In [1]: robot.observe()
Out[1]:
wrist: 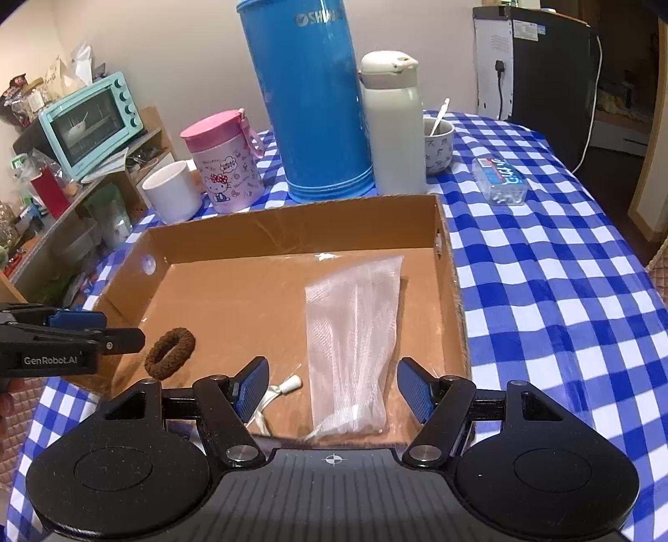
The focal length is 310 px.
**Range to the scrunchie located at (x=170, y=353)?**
Around 26.5 cm

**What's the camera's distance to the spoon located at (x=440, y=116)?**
Around 39.8 cm

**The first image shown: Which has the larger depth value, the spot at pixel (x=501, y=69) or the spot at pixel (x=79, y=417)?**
The spot at pixel (x=501, y=69)

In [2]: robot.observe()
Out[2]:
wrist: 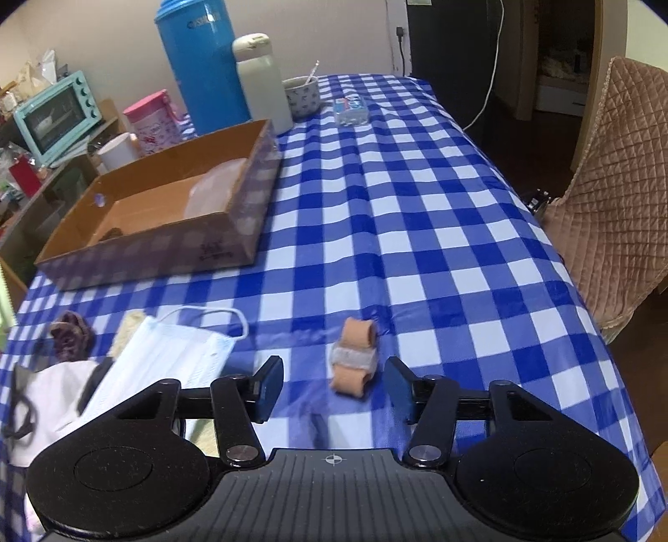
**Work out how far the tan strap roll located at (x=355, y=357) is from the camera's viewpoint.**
Around 19.5 cm

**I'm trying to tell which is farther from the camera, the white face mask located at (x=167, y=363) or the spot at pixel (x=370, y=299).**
The spot at pixel (x=370, y=299)

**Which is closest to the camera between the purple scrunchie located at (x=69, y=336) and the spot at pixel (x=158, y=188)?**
The purple scrunchie located at (x=69, y=336)

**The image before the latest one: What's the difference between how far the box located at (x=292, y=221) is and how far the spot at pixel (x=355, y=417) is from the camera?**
Around 11.8 cm

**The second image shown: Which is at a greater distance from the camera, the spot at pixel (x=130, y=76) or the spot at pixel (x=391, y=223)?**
The spot at pixel (x=130, y=76)

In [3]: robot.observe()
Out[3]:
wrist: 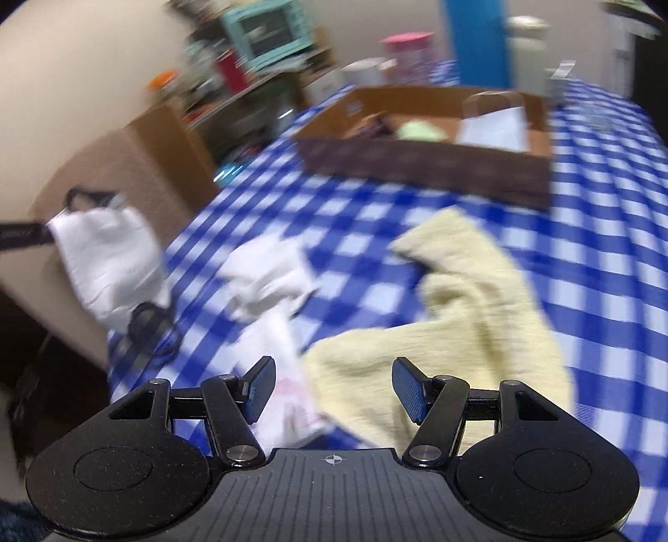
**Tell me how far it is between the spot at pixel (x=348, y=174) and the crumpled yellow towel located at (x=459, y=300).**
Around 25.9 cm

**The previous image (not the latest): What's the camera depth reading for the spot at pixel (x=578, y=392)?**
Around 16.7 cm

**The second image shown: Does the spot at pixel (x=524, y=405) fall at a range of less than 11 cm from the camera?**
Yep

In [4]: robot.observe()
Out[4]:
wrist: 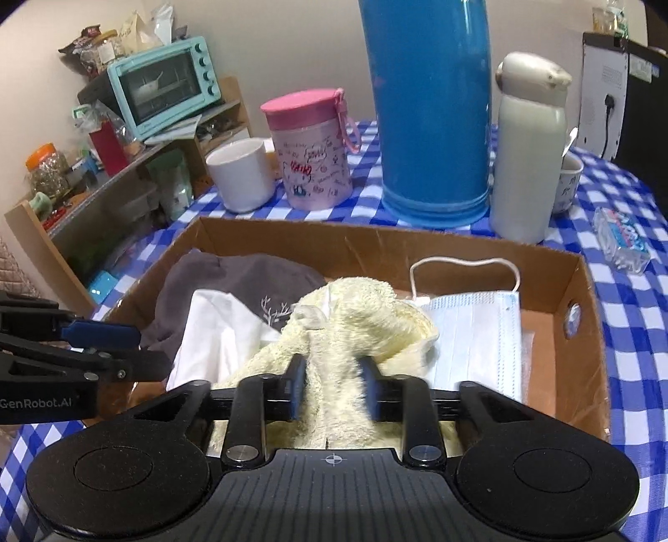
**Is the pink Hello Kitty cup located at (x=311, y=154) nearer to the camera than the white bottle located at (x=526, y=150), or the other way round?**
The white bottle

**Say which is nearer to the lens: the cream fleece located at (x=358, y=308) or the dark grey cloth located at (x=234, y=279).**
The cream fleece

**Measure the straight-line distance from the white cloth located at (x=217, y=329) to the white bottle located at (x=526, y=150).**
Around 27.9 cm

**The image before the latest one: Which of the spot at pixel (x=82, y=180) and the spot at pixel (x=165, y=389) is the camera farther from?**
The spot at pixel (x=82, y=180)

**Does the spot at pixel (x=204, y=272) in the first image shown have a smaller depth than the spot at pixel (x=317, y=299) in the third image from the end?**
Nope

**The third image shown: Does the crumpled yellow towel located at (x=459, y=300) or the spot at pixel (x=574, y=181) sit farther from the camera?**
The spot at pixel (x=574, y=181)

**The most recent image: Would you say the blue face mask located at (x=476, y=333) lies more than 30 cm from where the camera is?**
Nope

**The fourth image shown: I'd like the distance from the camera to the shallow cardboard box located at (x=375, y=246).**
Around 23.6 cm

